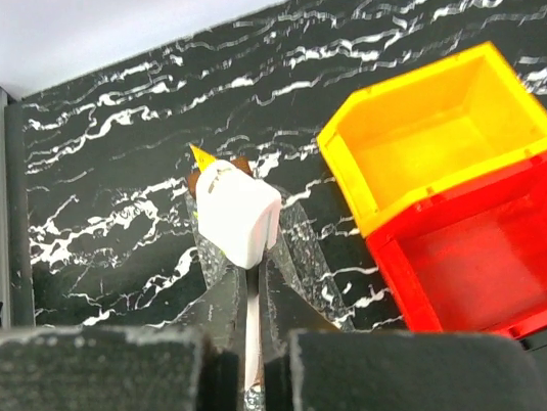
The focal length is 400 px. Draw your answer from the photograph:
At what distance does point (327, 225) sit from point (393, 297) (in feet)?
0.31

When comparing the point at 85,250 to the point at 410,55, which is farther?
the point at 410,55

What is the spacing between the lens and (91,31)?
1.807 feet

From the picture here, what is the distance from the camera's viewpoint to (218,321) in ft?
0.27

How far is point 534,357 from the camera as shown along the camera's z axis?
0.34 metres

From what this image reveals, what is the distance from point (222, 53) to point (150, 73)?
100 millimetres

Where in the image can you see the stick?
(254, 320)

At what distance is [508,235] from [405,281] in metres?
0.13

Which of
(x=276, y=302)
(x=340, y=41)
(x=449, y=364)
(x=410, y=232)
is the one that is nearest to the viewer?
(x=449, y=364)

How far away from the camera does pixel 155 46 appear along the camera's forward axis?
55.7cm

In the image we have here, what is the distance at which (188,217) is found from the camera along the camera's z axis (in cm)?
44.3

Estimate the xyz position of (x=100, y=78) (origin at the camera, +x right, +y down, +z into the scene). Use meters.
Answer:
(-0.240, -0.176, 0.546)

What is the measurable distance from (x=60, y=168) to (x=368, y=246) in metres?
0.39

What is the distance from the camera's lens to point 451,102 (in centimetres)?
43.7

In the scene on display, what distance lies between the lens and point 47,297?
428 mm

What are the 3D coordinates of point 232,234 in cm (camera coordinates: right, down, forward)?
(-1.1, 0.8, 10.8)

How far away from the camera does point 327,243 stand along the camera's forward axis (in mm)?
411

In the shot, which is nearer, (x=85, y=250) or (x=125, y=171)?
(x=85, y=250)
